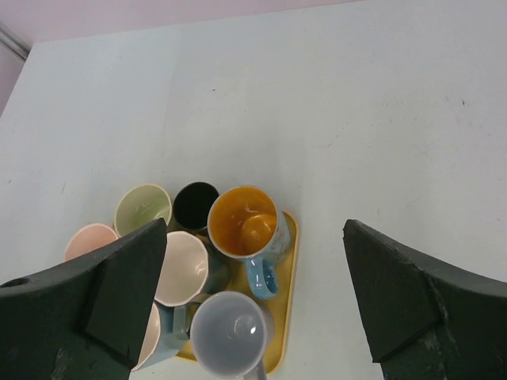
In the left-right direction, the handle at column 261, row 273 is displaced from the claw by 0.6 cm to the right.
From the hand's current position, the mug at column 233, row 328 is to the left.
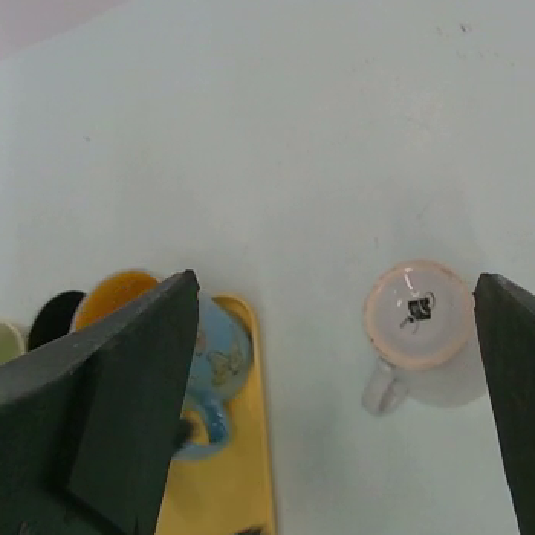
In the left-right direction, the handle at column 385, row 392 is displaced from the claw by 3.4 cm to the right.
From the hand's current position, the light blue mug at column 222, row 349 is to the left.
